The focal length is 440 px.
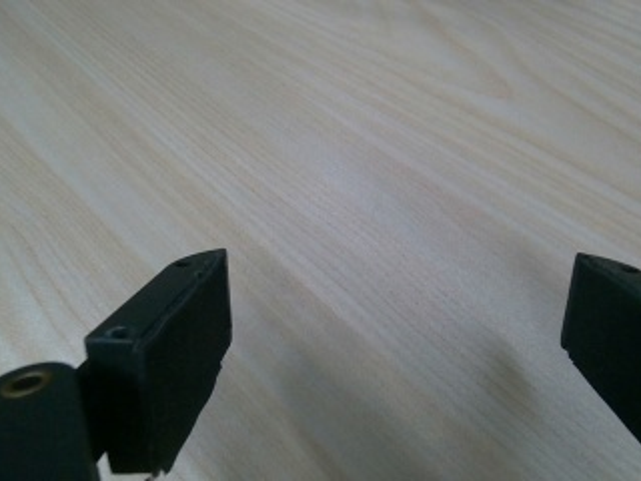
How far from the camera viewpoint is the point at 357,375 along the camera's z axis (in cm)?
11.9

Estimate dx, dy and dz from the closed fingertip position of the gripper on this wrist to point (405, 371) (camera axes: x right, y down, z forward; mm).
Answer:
(6, 30, 8)

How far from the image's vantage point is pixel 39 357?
0.422 ft

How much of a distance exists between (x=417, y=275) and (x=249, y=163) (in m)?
0.069

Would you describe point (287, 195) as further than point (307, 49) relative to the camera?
No

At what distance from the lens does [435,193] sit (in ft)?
0.469

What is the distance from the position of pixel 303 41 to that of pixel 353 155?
0.200ft

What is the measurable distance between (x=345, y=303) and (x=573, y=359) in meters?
0.062

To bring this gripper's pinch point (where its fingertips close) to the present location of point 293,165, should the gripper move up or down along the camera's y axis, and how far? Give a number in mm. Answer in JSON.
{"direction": "up", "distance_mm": 32}

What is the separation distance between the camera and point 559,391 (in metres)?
0.114

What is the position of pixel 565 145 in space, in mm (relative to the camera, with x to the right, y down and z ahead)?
(87, -34, 148)

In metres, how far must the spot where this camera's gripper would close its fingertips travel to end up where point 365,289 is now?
0.021

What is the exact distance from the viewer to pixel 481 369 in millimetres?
118

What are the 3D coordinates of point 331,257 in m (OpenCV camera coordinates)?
(0.004, 0.005, 0.135)

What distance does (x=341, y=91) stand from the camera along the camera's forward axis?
6.50 inches

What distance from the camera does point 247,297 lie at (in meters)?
0.132

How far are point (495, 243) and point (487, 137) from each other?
42 mm

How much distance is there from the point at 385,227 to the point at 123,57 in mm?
129

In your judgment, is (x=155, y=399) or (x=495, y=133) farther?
(x=495, y=133)

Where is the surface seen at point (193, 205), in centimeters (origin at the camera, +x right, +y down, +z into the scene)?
(-4.2, -1.2, 14.7)

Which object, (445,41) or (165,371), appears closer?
(165,371)

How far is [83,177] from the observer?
6.11 inches

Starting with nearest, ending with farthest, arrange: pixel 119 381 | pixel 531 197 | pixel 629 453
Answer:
pixel 119 381
pixel 629 453
pixel 531 197

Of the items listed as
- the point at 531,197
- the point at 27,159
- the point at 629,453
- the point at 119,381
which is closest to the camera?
the point at 119,381

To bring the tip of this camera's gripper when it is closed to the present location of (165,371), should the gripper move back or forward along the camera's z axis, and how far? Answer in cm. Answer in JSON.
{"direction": "back", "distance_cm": 4.3}

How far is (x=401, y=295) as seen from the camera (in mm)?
129
